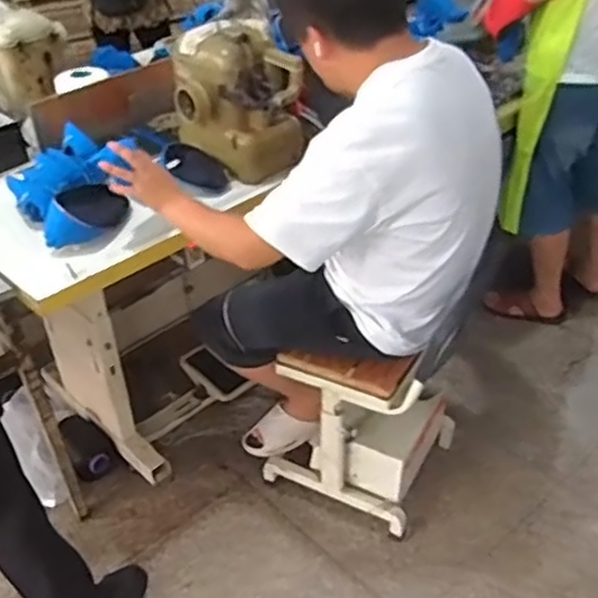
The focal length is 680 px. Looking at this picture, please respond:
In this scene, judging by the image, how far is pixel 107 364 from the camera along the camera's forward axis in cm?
169.3

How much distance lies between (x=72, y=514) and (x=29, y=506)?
0.505m

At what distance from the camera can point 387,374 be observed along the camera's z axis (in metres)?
1.472

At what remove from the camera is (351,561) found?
1624 millimetres

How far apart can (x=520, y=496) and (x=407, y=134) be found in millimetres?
1035

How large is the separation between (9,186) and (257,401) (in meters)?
0.929

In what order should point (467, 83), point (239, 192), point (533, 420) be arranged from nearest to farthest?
point (467, 83)
point (239, 192)
point (533, 420)

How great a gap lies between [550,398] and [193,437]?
108.4 cm

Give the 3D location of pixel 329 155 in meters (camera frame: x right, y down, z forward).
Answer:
(0.050, -0.240, 1.228)

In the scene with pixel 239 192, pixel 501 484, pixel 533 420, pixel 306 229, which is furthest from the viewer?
pixel 533 420

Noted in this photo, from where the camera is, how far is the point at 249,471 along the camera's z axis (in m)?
1.883

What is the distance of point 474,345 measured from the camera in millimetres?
2204

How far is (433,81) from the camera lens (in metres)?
1.317

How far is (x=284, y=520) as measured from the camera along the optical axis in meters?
1.731

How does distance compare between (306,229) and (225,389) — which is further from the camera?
(225,389)

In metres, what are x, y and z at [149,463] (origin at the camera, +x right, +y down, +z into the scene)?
(-0.407, 0.448, 1.794)

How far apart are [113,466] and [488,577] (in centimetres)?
103.7

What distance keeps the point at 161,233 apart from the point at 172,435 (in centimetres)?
84.0

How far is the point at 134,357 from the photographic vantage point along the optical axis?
6.699ft

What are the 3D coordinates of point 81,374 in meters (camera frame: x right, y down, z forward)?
(-0.599, 0.209, 1.837)

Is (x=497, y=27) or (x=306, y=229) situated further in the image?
(x=497, y=27)

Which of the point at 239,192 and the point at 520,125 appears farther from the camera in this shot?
the point at 520,125

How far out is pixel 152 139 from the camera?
1.872 metres
